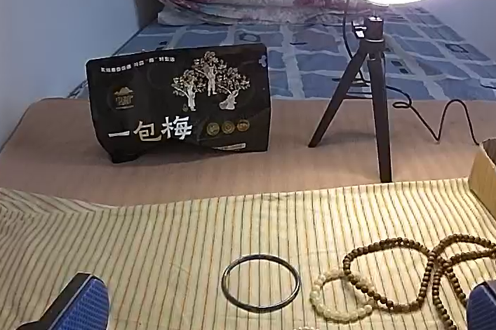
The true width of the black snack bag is 11.9 cm.
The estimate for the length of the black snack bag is 23.4 cm.
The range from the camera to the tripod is 50.2 cm.
